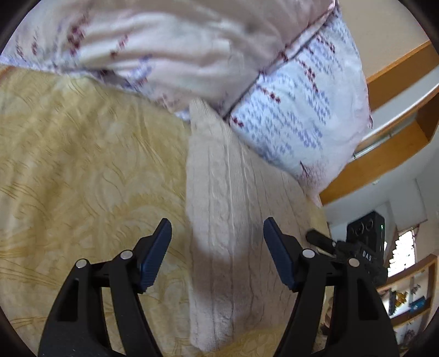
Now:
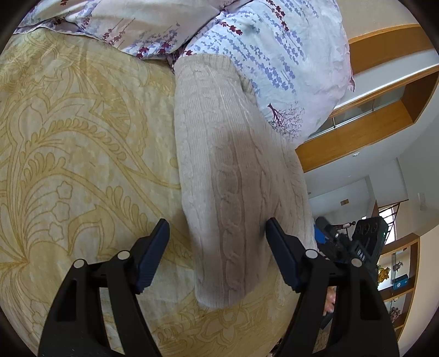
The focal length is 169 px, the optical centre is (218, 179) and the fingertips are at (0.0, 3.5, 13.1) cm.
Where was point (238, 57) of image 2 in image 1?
[277, 125]
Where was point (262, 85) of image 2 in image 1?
[295, 147]
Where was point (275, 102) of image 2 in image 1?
[305, 160]
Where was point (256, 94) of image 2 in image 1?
[289, 155]
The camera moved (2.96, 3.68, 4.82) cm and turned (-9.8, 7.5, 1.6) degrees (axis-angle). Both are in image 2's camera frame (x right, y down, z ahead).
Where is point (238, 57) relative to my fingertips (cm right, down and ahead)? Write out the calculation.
Same point in image 1: (277, 125)
Lens distortion: too large to triangulate
Estimated depth ≈ 17.9 cm
Right of the camera ≈ 2.6 cm
Down from the camera ≈ -16.0 cm
Offset = (right, down, depth) - fingertips = (2.6, -16.0, 17.9) - (0.0, 3.5, 13.1) = (2.6, -19.5, 4.8) cm
Between the fingers? no
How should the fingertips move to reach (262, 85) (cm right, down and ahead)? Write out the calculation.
Same point in image 1: (295, 147)
Lens distortion: too large to triangulate
Estimated depth ≈ 22.2 cm
Right of the camera ≈ 6.7 cm
Down from the camera ≈ -14.2 cm
Offset = (right, down, depth) - fingertips = (6.7, -14.2, 22.2) - (0.0, 3.5, 13.1) = (6.7, -17.7, 9.1) cm
Between the fingers? no
